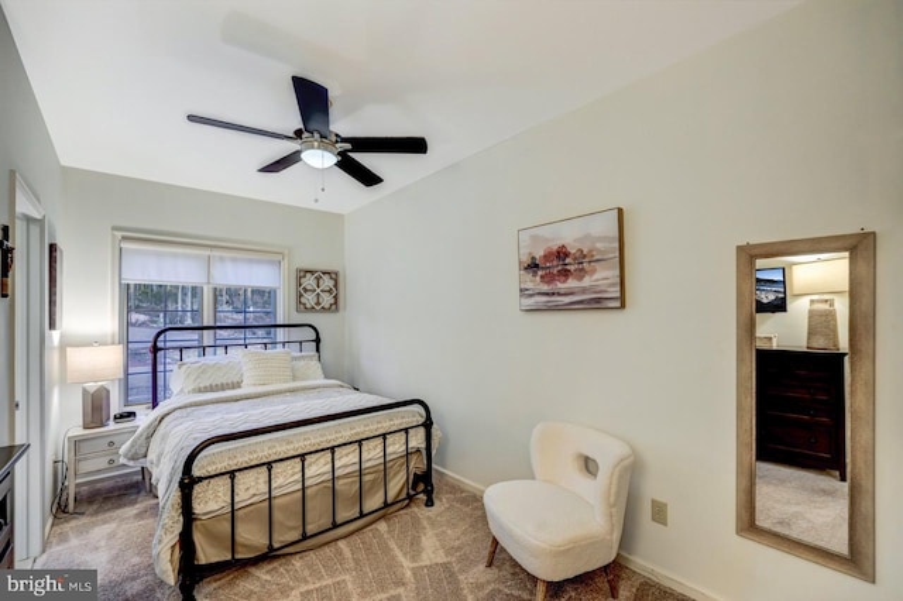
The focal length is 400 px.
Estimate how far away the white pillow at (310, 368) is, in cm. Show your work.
Endpoints: (292, 367), (322, 367)
True size ≈ 29.8 cm
Size in pixels = 322 - 292 = 30 px
Distance = focal length * true size / size in pixels = 400 * 29.8 / 30 = 397.3 cm
